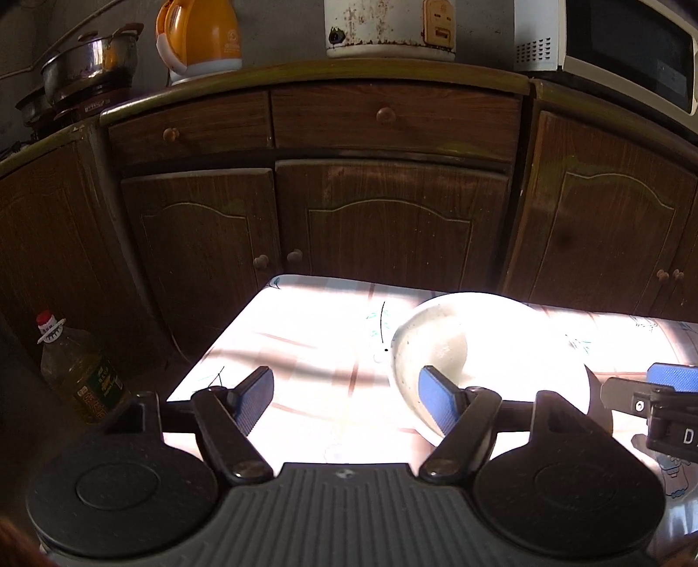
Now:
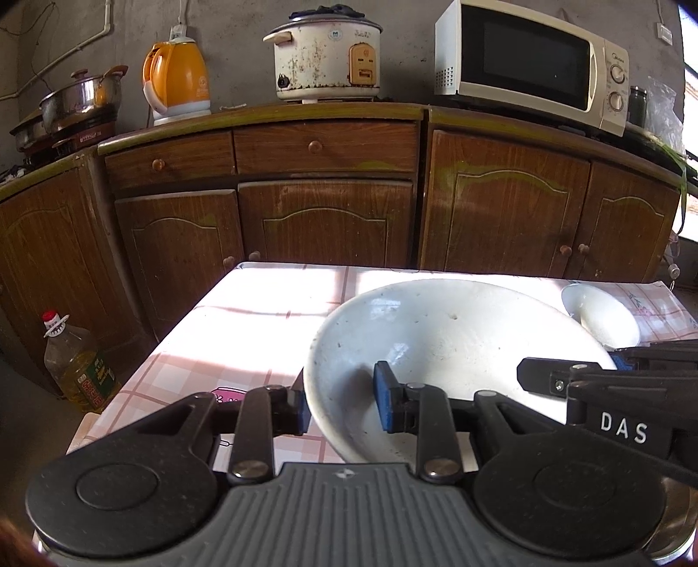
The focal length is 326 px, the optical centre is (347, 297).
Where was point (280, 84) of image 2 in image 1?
[332, 39]
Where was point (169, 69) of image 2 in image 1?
[190, 21]
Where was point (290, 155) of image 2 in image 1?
[348, 126]
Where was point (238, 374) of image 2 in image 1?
hidden
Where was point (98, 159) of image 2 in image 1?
[101, 131]
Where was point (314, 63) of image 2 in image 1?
[379, 14]
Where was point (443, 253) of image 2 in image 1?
[535, 269]
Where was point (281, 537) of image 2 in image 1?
on the gripper
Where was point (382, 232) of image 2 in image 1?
[464, 236]
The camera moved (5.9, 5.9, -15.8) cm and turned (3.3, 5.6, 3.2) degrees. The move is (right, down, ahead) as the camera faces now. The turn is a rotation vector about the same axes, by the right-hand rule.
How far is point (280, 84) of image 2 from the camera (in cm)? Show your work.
Same point in image 1: (332, 39)
Lens distortion: too large to triangulate
Depth ≈ 64.3 cm
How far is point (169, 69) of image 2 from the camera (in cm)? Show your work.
Same point in image 1: (190, 21)
Lens distortion: too large to triangulate
Depth ≈ 55.5 cm
